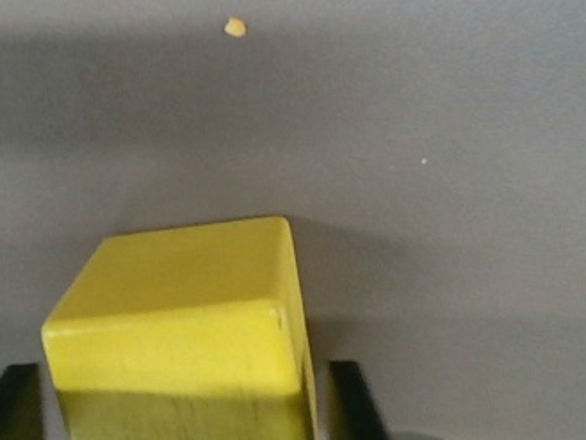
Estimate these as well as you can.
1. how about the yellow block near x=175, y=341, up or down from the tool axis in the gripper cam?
Up.
